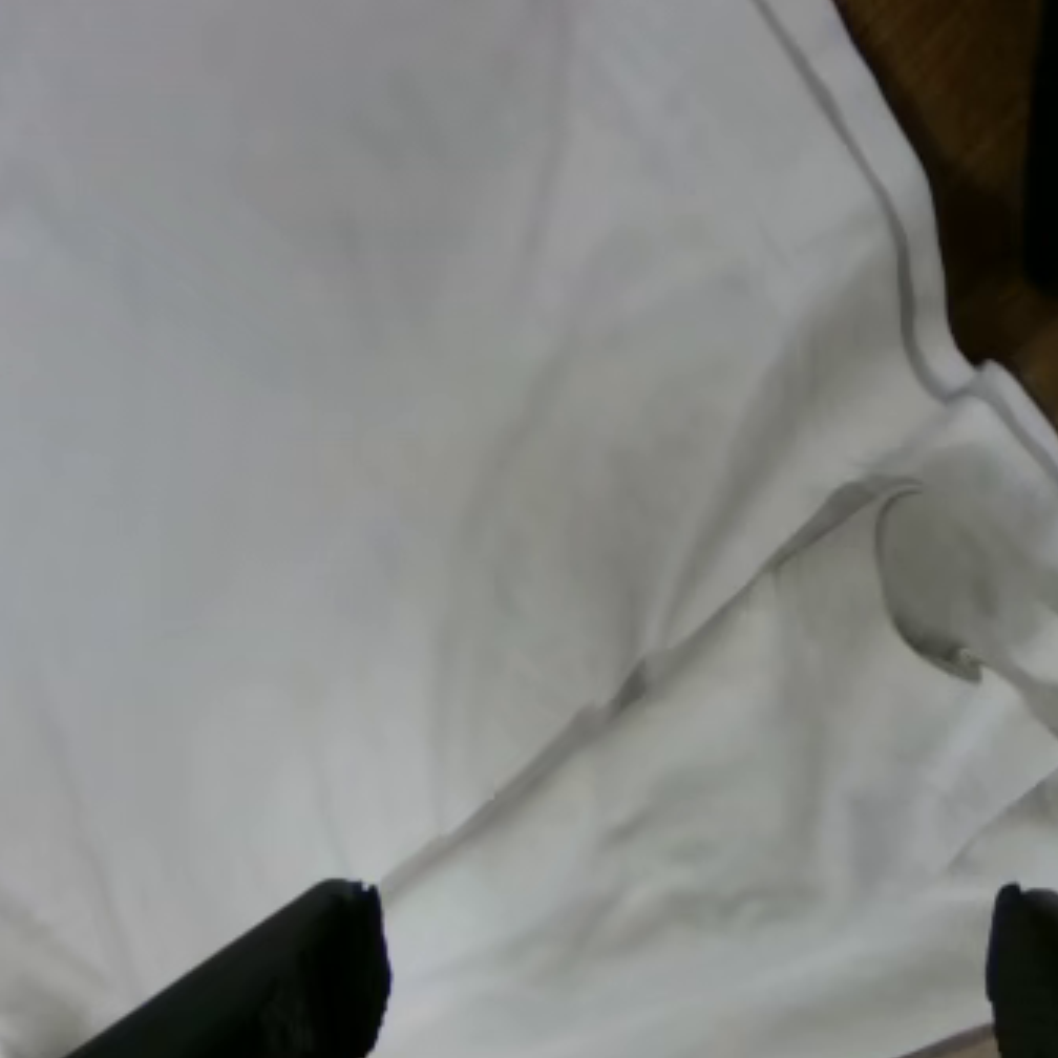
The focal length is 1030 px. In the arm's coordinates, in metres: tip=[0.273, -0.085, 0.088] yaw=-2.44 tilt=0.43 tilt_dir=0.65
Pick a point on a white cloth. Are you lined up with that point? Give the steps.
White cloth: pixel (357, 329)
Spot straight below the gripper: (929, 551)
Error right in the picture ≈ -0.124 m
Error up in the picture ≈ 0.028 m
Picture right, in the arm's axes = (cos(yaw), sin(yaw)) = (cos(-2.44), sin(-2.44)) = (-0.764, -0.645)
Picture up, in the arm's axes = (-sin(yaw), cos(yaw)) = (0.645, -0.764)
Move = error right × picture right + error up × picture up = -0.124 × (-0.764, -0.645) + 0.028 × (0.645, -0.764) = (0.113, 0.059) m
Target = tip + move = (0.273, -0.085) + (0.113, 0.059) = (0.386, -0.026) m
Length of the move = √(0.113² + 0.059²) = 0.127 m
Lined up (within 0.02 m)? 0.127 ≥ 0.02, so no
